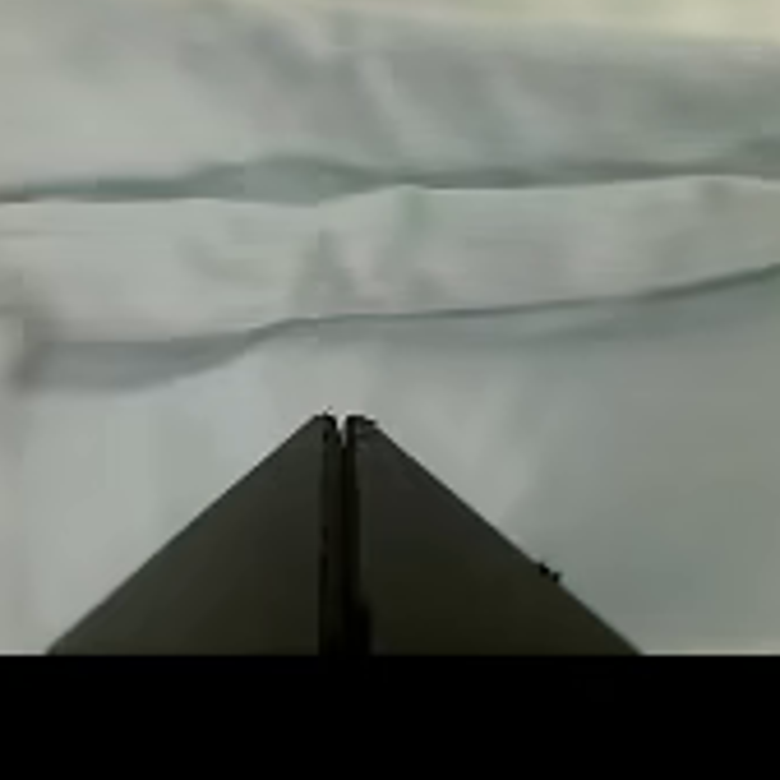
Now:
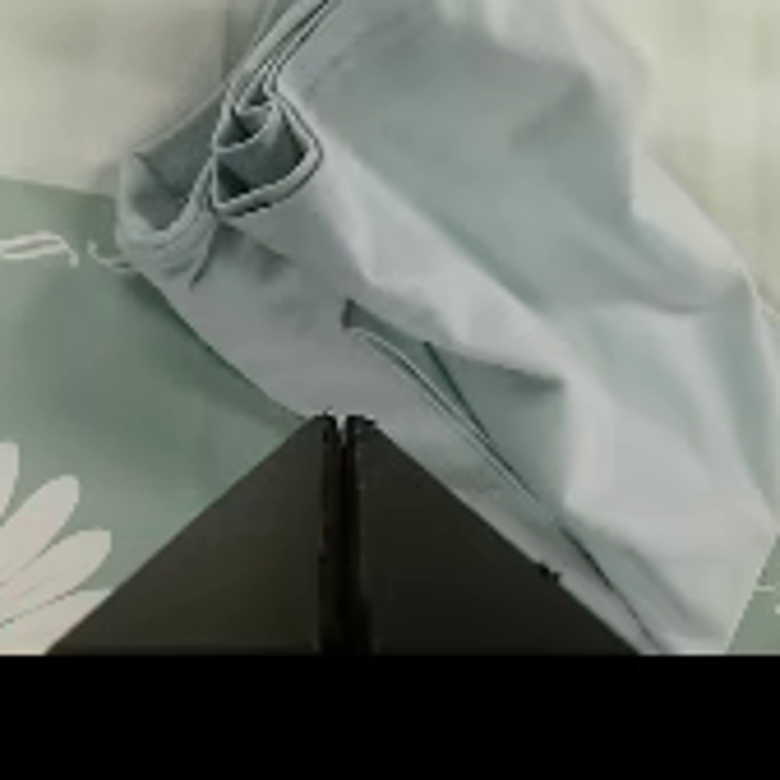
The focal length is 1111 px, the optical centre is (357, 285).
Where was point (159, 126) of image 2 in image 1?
out of view
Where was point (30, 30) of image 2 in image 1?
out of view
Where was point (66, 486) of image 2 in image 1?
out of view
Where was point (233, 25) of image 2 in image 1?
out of view
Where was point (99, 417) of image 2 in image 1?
out of view
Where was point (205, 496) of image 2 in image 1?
out of view
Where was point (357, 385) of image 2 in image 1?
out of view
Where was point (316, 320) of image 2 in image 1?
out of view
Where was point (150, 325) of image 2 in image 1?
out of view
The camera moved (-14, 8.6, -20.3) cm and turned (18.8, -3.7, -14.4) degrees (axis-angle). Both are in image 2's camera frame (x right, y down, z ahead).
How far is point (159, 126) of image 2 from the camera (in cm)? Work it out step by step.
In image 1: out of view, so can't triangulate
Depth ≈ 35.1 cm
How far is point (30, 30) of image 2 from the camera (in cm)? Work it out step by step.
In image 1: out of view, so can't triangulate
Depth ≈ 32.7 cm
